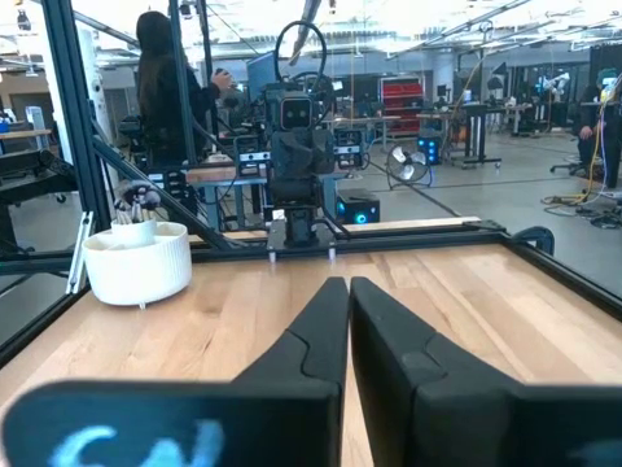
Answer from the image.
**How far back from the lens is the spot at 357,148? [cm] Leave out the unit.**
63.8

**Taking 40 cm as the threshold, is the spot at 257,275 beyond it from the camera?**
Yes

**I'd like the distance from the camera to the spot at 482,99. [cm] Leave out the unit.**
413.8

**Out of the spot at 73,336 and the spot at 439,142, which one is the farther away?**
spot at 439,142

